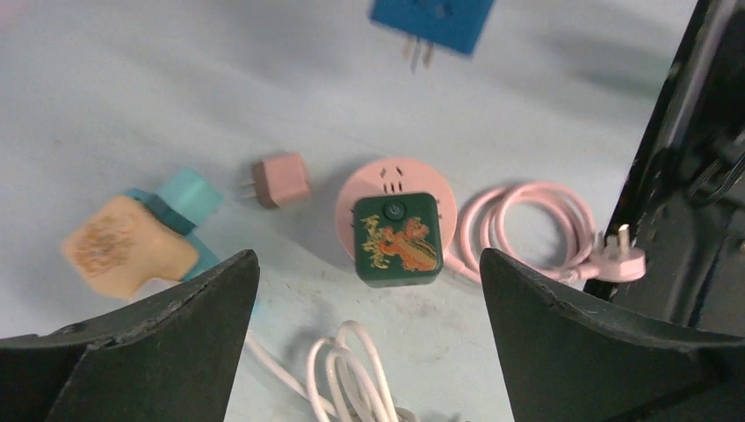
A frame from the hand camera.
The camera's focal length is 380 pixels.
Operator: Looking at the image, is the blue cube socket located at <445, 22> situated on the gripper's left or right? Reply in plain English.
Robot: With the gripper as reference, the blue cube socket located at <445, 22> sits to the right.
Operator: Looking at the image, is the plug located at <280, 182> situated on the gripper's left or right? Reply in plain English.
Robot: With the gripper as reference, the plug located at <280, 182> sits to the left.
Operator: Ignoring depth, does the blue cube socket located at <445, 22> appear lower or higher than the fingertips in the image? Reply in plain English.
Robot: In the image, the blue cube socket located at <445, 22> appears higher than the fingertips.
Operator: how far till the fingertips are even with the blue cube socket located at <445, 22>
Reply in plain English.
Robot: Moving straight along its axis, the tool tip reaches the level of the blue cube socket located at <445, 22> after 11.4 cm.
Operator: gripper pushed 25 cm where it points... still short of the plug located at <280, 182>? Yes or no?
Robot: no
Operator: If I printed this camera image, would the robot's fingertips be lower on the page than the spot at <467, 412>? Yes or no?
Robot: No.
